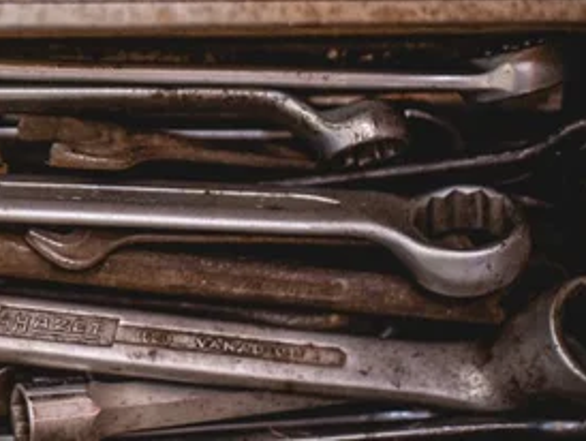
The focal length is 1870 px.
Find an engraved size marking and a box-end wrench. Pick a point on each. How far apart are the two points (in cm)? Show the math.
Engraved size marking: at (236, 345), depth ≈ 51.3 cm
Box-end wrench: at (95, 339), depth ≈ 51.2 cm
Difference across the image ≈ 3.9 cm
Depth difference = 51.3 − 51.2 = 0.1 cm
Straight-line distance = √(difference across the image² + depth difference²) = √(3.9² + 0.1²) = 3.9 cm
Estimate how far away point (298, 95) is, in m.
0.530
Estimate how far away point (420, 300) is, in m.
0.513
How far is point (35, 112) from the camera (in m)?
0.536
